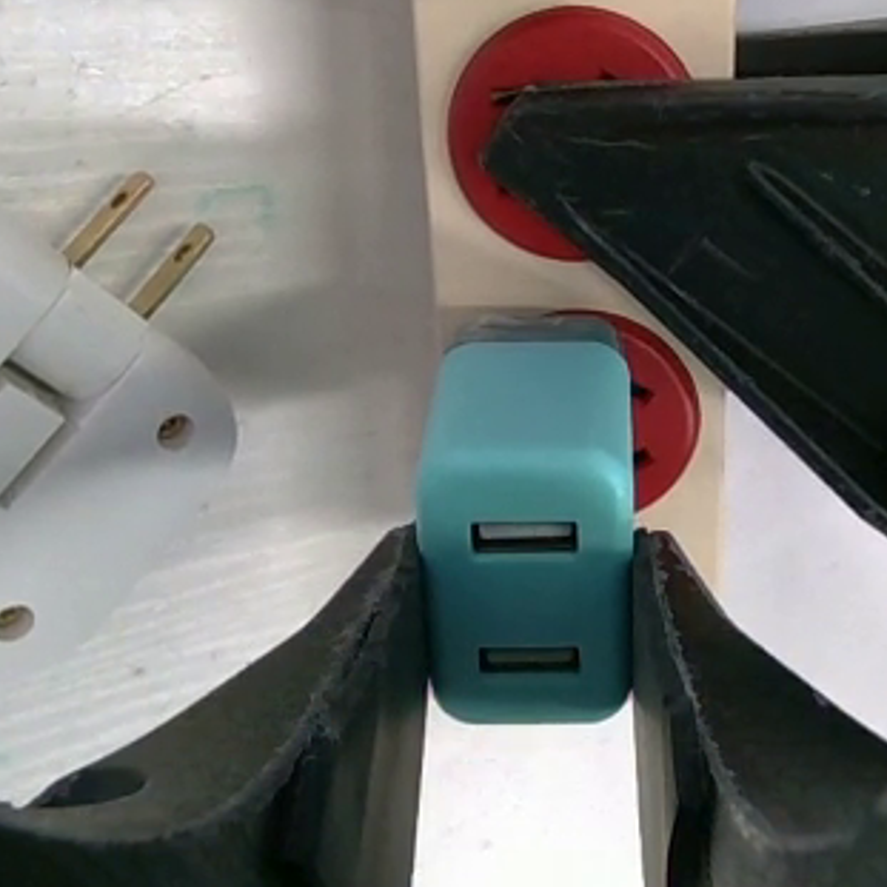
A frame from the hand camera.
Question: Is the teal USB plug's width under 0.06 m?
Answer: Yep

Question: how far away is the teal USB plug from the camera in this shot
Answer: Looks like 0.130 m.

